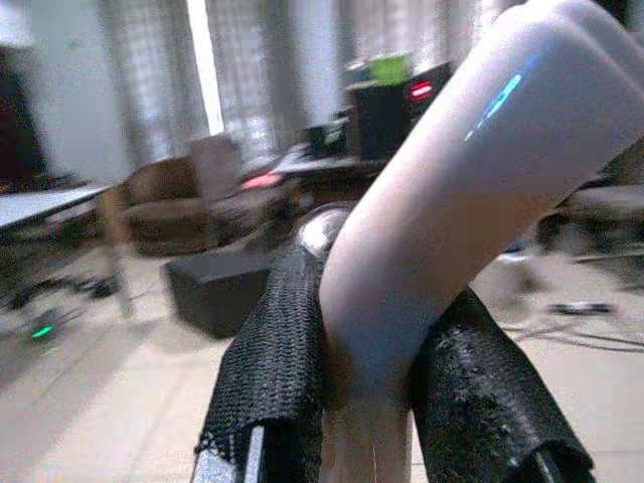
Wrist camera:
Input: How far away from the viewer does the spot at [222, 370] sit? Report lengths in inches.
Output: 2.5 in
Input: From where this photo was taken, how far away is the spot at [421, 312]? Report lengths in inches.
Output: 2.5 in
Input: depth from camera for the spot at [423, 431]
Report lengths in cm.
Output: 6.6 cm
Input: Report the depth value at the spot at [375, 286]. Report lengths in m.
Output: 0.065 m
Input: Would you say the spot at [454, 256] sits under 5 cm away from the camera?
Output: no
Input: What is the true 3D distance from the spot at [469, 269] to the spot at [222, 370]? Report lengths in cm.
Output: 4.2 cm
